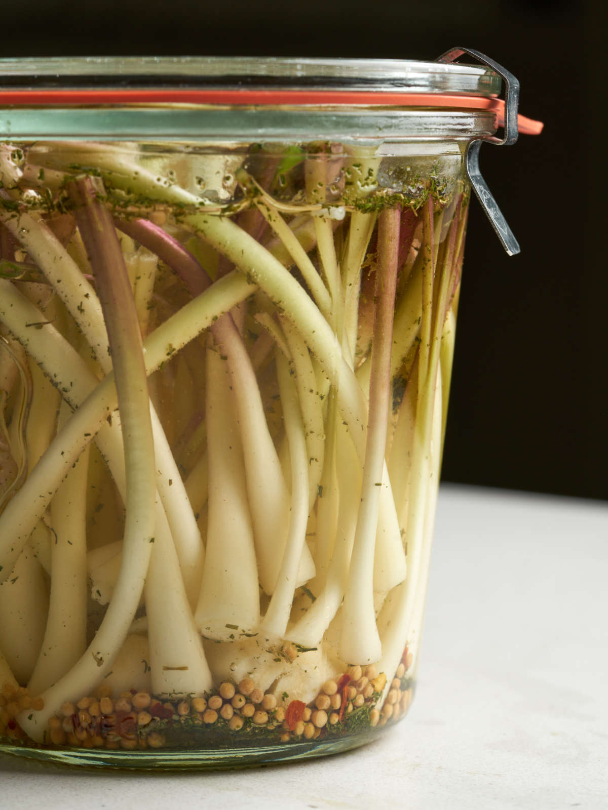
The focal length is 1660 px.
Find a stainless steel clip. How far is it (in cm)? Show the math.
Position in the image: (498, 142)
Edge pixels: (483, 54), (509, 255)
Size in pixels = √((509 − 483)² + (255 − 54)²) = 203 px
Physical size ≈ 3.1 cm
Depth = focal length × physical size / size in pixels = 1660 × 3.1 / 203 = 25.3 cm
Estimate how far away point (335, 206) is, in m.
0.23
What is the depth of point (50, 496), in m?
0.23
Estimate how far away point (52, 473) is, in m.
0.23
